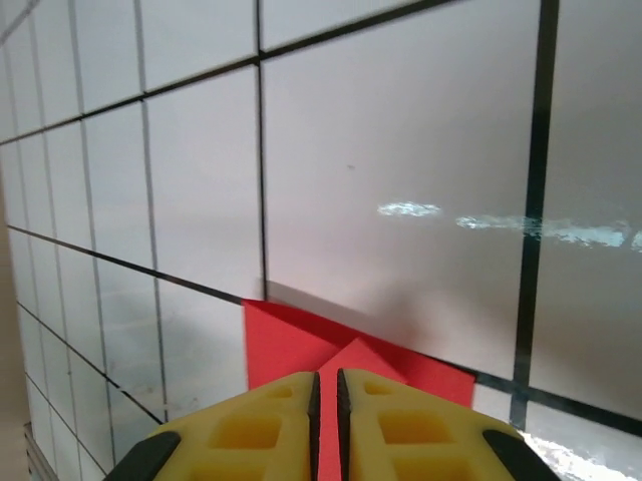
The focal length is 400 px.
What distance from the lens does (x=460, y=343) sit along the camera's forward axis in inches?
4.32

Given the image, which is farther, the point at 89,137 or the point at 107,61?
the point at 89,137

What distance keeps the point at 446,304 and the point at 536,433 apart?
0.125 feet

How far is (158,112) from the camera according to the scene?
20.8 cm

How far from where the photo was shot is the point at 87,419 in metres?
0.366

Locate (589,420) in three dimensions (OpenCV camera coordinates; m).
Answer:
(0.062, 0.041, 0.091)

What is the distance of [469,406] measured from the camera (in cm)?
11.0

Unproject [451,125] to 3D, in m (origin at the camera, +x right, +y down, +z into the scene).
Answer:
(0.035, -0.031, 0.104)

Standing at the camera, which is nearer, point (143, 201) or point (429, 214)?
point (429, 214)

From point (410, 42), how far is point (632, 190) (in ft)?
0.216

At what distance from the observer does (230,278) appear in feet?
0.596

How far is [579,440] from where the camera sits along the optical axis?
0.093m

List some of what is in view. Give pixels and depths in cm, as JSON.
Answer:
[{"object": "red paper plane", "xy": [281, 341], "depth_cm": 15.5}]

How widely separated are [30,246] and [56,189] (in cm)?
13.7

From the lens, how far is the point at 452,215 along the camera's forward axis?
0.107 metres

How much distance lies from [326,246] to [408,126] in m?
0.049

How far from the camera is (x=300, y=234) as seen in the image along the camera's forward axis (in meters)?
0.147

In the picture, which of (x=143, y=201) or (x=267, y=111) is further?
(x=143, y=201)
